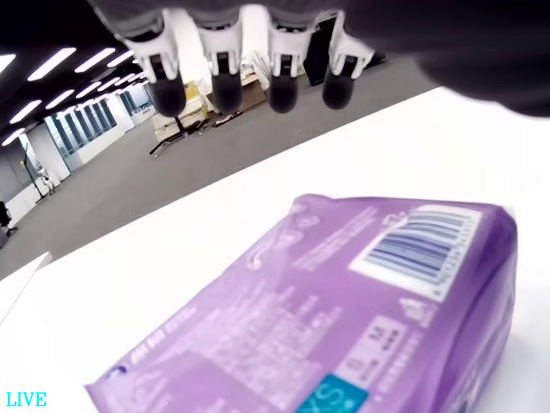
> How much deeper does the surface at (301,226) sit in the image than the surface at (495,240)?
3.4 cm
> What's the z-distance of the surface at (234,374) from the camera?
6.7 cm
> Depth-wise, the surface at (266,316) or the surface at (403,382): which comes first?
The surface at (403,382)
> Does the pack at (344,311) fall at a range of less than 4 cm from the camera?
No
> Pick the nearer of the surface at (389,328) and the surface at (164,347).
The surface at (389,328)
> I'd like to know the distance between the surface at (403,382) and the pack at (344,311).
2.2 cm
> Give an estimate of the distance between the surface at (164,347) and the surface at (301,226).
5.6 cm
